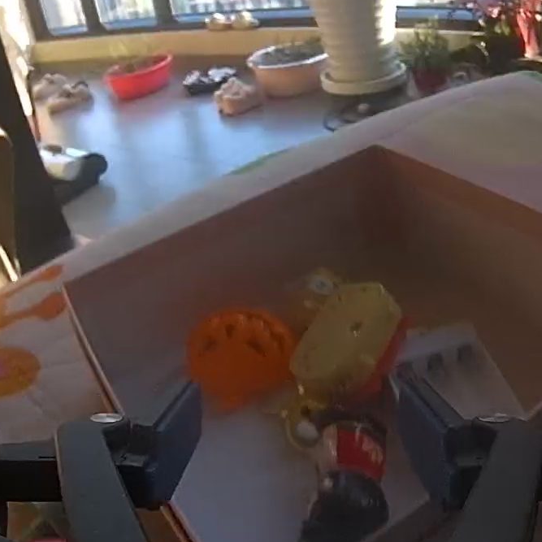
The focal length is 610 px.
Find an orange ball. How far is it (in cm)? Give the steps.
Pixel: (237, 352)
Edge pixels: (190, 375), (294, 333)
Span in the image = √((294 - 190)² + (375 - 333)²) = 112 px
Physical span ≈ 5.4 cm
Depth = focal length × physical span / span in the image = 610 × 5.4 / 112 = 29.4 cm
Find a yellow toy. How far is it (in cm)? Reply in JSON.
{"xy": [347, 341], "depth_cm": 26.8}
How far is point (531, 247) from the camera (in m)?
0.266
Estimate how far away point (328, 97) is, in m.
2.183
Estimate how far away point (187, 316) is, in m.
0.318
